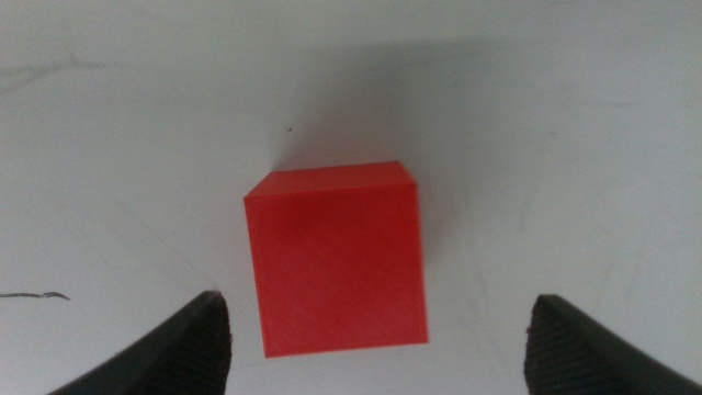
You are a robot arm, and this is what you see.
Q: Say whether the arm needs to shift left or right to align with the red cube.
[A] right
[B] left
A: [B]
Q: teleop check: sideways distance from claw to the short dark squiggle?
[A] 5 in to the left
[B] 5 in to the right
A: [A]
Q: Along the viewing direction, how far away is the red cube?
[A] 3 in
[B] 6 in
A: [B]
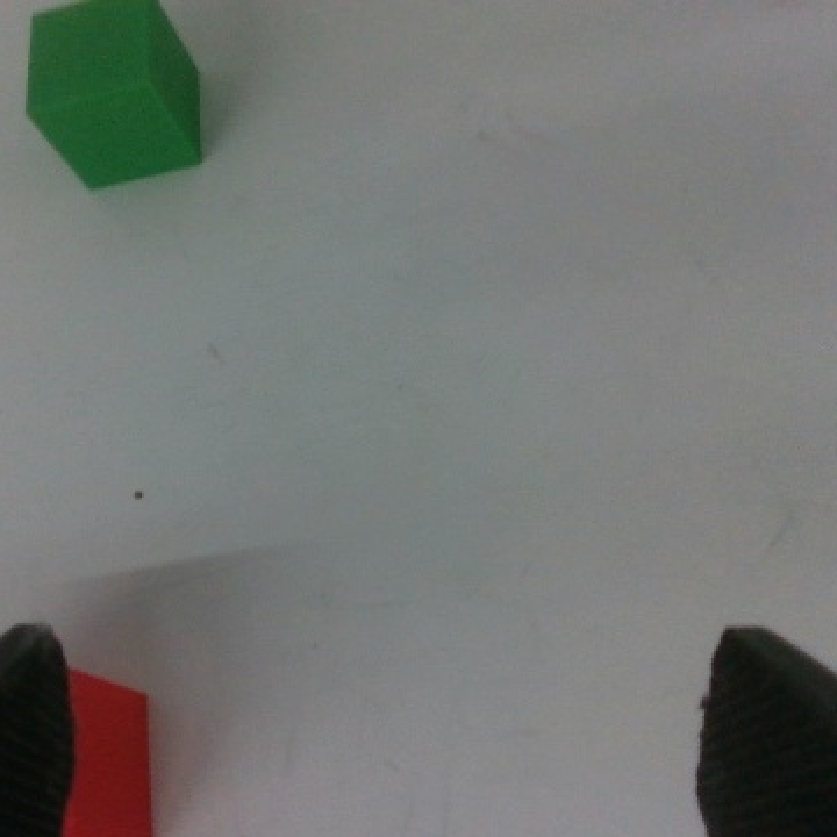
Q: Say whether the arm needs to shift left or right to align with the red cube at (105, 761).
[A] left
[B] right
A: [A]
Q: teleop check: sideways distance from claw to the green cube at (117, 91)?
[A] 3 in to the right
[B] 3 in to the left
A: [B]
Q: Along the viewing direction, how far away is the red cube at (105, 761)?
[A] 3 in
[B] 12 in
[C] 6 in
[D] 1 in
A: [B]
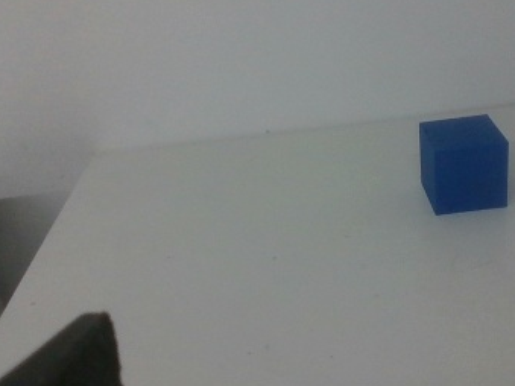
Q: Say whether the arm needs to shift left or right to align with the distant blue cube.
[A] left
[B] right
A: [B]
Q: Along the viewing direction, how far away is the distant blue cube?
[A] 9 in
[B] 18 in
A: [B]
